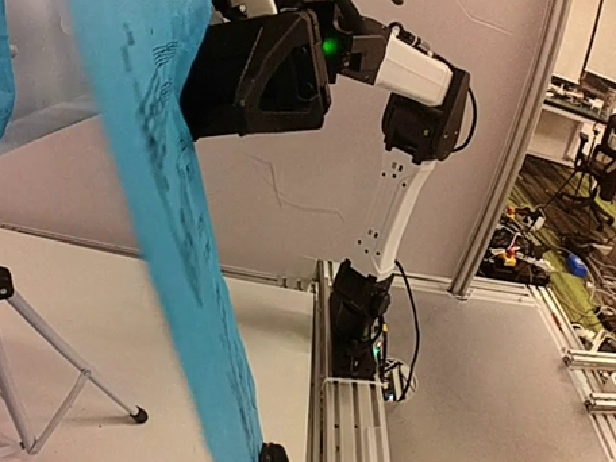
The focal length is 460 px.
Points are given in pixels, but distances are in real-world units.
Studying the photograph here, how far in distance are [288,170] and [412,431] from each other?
493 mm

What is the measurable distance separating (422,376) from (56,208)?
783 mm

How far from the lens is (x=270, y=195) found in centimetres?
85.2

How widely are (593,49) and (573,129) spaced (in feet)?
2.926

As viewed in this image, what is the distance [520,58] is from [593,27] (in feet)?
14.507

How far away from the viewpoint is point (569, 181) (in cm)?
411.6

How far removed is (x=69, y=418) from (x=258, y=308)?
38.5cm

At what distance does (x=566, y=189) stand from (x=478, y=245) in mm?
4145

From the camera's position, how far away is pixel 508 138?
0.799m

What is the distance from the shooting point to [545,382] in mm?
764

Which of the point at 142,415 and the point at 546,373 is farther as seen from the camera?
the point at 546,373

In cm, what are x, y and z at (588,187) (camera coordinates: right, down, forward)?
(287.2, -43.3, 408.7)

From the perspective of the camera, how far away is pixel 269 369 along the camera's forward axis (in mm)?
695

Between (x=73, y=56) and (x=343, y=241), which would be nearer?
(x=73, y=56)

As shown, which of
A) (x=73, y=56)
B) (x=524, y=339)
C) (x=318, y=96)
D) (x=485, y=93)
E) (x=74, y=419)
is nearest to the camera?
(x=318, y=96)

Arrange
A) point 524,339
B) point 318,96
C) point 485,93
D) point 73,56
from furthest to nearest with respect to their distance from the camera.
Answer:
point 524,339, point 485,93, point 73,56, point 318,96

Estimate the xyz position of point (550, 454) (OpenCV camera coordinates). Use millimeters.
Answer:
(403, 360, 619)

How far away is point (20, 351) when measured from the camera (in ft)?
1.946

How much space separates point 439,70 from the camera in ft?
1.671

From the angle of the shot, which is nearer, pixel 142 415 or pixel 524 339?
pixel 142 415

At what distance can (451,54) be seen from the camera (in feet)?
2.368

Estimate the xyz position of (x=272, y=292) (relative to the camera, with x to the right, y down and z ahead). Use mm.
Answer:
(-67, 116, 861)

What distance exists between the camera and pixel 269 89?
23.3cm
